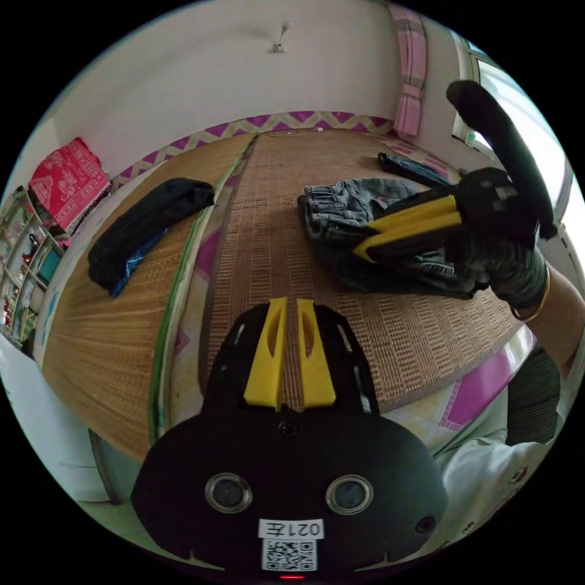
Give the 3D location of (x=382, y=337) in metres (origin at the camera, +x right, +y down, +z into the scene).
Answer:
(0.140, 0.061, 0.249)

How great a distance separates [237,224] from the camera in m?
0.403

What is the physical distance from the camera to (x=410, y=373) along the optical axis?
8.50 inches

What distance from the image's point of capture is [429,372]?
212mm

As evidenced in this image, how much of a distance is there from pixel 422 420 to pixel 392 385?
0.080 m

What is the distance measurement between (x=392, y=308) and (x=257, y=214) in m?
0.389

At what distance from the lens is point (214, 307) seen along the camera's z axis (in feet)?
0.940

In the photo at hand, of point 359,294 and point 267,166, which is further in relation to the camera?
point 267,166

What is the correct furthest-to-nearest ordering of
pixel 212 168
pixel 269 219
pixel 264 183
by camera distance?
1. pixel 212 168
2. pixel 264 183
3. pixel 269 219

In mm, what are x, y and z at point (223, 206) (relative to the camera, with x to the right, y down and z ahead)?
(-222, -287, 467)

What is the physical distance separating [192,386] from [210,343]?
0.074 m

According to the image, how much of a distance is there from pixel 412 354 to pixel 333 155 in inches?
38.36

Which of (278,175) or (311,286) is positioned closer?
(311,286)

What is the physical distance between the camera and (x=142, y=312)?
267 millimetres

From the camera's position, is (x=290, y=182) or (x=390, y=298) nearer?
(x=390, y=298)

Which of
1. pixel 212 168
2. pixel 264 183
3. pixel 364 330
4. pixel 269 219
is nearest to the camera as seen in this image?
pixel 364 330

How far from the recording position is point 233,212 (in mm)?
436

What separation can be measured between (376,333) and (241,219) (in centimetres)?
41.1

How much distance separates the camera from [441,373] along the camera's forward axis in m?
0.206

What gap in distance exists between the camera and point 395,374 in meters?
0.219

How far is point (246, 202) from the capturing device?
463 mm

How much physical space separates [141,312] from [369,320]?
43.5 cm

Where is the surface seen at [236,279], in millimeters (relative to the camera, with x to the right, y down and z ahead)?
(-111, -37, 315)
